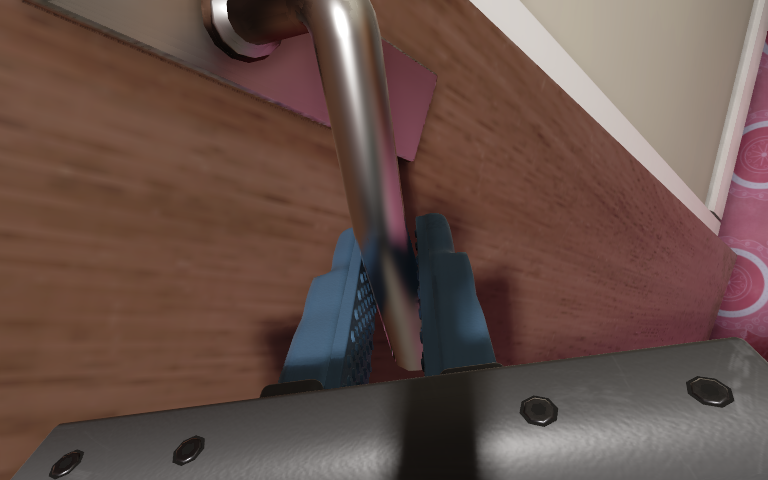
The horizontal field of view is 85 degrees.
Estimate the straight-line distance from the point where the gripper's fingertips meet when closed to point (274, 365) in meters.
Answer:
0.08

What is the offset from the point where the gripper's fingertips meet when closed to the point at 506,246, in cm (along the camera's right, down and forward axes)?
(7.4, 0.3, 12.0)

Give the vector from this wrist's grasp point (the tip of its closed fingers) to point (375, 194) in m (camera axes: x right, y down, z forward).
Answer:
(-0.007, -0.013, -0.046)

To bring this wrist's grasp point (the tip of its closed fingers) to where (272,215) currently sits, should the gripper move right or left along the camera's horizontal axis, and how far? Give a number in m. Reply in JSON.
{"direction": "left", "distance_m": 0.047}

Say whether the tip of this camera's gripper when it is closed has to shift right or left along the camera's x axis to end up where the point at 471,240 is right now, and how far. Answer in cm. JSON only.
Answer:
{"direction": "right", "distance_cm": 4.6}

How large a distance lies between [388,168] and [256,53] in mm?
63

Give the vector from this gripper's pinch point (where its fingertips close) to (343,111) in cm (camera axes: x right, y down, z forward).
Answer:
(-1.4, -3.2, -5.3)

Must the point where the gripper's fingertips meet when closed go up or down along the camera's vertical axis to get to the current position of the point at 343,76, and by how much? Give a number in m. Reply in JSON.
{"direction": "up", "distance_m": 0.039}

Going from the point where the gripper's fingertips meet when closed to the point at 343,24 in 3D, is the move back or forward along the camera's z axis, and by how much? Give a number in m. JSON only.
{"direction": "back", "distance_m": 0.061}

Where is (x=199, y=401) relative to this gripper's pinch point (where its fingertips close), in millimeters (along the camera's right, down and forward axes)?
(-74, 59, 6)

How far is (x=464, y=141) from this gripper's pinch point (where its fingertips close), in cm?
9.5

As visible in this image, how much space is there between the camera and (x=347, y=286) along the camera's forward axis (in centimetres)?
11.7

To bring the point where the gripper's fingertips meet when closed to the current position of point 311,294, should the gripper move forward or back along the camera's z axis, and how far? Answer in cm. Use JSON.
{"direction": "back", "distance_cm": 3.6}

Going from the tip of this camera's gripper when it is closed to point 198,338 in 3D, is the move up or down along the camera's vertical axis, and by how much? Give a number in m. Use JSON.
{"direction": "down", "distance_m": 0.034}

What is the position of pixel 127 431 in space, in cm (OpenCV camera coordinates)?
(-4.2, 3.1, 6.9)

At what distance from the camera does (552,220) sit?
304mm

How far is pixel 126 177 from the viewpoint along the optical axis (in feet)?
0.41

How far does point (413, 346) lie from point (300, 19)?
9.9 centimetres

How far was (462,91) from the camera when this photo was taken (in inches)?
8.35
